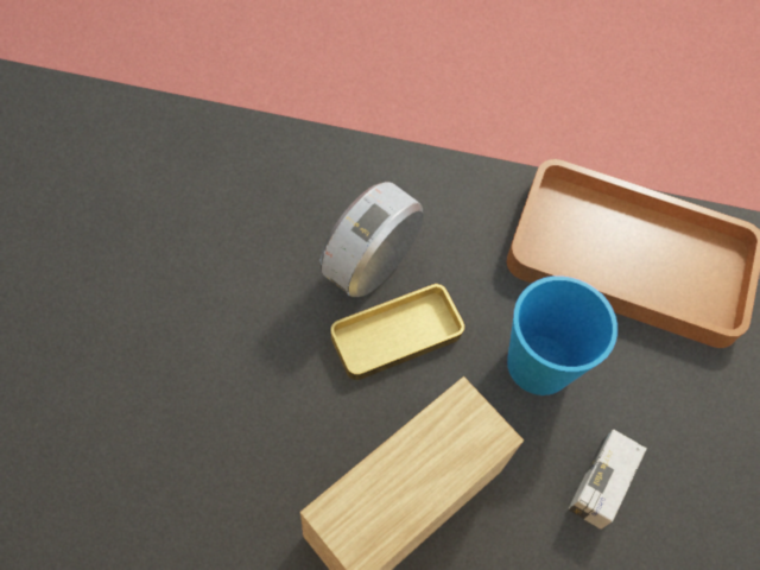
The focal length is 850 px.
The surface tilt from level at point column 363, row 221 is 16 degrees.
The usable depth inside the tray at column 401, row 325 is 0.5 in.
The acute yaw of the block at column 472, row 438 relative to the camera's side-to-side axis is 41 degrees.
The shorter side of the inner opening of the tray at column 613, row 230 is 3.7 in.
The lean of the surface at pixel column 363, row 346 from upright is 90 degrees.
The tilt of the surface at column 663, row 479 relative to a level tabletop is 0 degrees.
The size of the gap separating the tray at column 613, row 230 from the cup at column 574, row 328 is 1.4 in.
